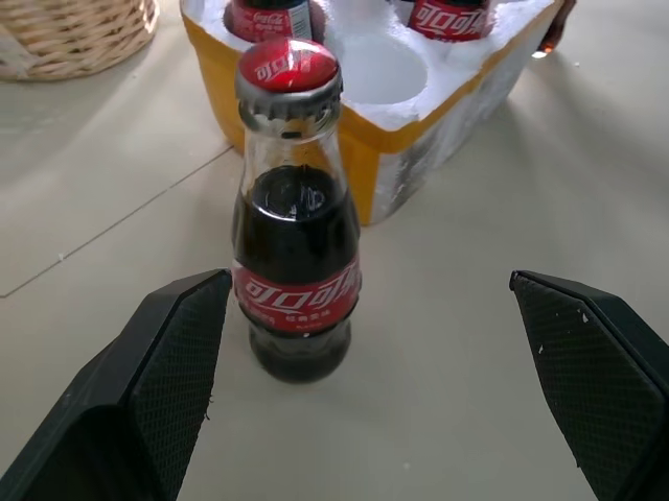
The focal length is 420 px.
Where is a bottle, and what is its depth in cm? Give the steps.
Location: (296, 227)
Endpoints: (234, 212), (355, 209)
Size in pixels = sqrt((355 - 234)**2 + (212 - 209)**2) = 121 px
True size ~ 4.4 cm
Depth = focal length * true size / size in pixels = 420 * 4.4 / 121 = 15.3 cm
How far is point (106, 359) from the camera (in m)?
0.06
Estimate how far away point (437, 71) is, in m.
0.23
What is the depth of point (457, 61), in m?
0.24
